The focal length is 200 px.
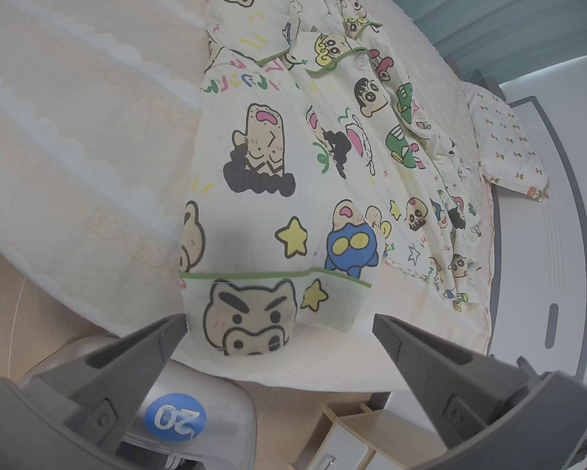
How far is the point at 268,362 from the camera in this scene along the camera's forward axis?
0.130 m

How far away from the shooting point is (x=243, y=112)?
10.9 cm

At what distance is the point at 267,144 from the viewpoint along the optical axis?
110mm

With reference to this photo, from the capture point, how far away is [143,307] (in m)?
0.090

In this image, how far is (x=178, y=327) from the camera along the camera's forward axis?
3.33 inches

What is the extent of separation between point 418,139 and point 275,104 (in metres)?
0.218

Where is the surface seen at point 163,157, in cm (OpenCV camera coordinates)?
(-7.4, -4.4, 9.6)

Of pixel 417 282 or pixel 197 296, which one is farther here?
pixel 417 282

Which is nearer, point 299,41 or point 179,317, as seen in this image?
point 179,317

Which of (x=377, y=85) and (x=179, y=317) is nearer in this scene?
(x=179, y=317)

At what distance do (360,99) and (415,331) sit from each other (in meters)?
0.215

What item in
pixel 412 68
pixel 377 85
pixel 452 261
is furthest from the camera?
pixel 412 68

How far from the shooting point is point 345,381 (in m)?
0.167

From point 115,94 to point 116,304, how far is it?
12.7 centimetres

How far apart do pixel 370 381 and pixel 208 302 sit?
19.8cm

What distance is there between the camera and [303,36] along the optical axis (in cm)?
14.9

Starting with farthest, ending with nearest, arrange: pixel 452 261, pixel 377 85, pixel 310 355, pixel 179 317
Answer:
pixel 452 261 → pixel 377 85 → pixel 310 355 → pixel 179 317

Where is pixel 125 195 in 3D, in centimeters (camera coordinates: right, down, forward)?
(-9.0, -2.0, 8.5)

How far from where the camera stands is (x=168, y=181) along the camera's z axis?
97 mm

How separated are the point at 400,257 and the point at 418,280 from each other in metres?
0.054

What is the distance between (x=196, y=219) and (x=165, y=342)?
59 mm

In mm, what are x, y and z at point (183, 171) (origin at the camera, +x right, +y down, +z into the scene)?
(-63, -36, 102)

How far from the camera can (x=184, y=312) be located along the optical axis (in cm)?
9.7
